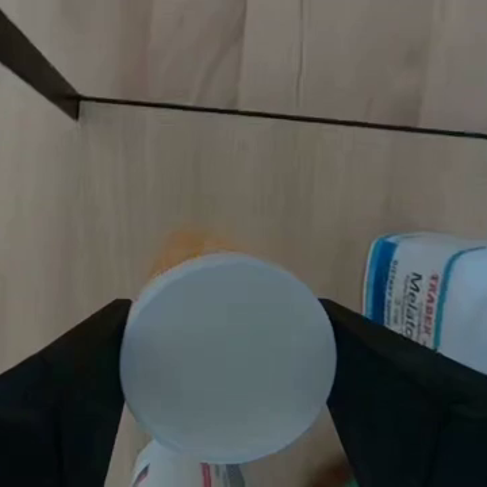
Side to side, the width of the white cap at (229,356) is about 4 cm.
The camera sees the white cap at (229,356) at a depth of 9 cm.
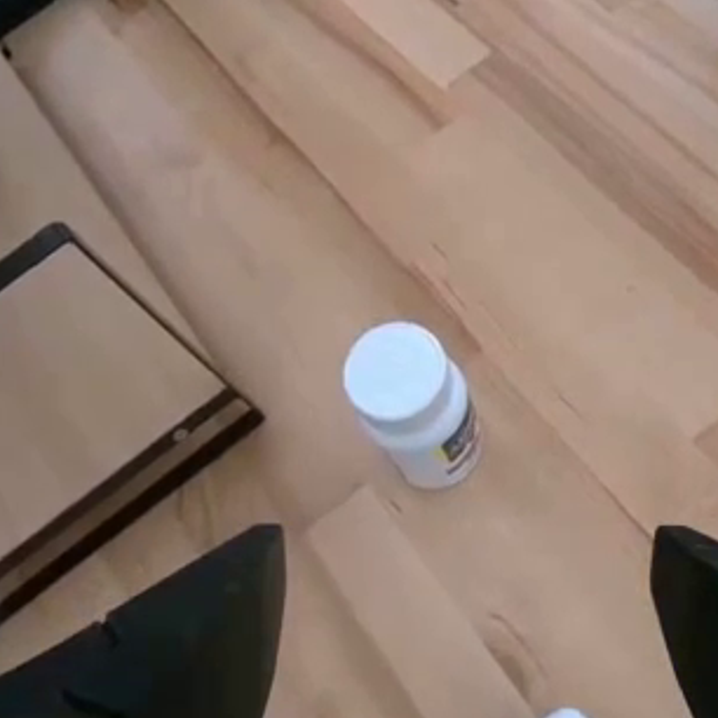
Side to side, the width of the white bottle at (402,378) is about 5 cm.
The camera sees the white bottle at (402,378) at a depth of 31 cm.
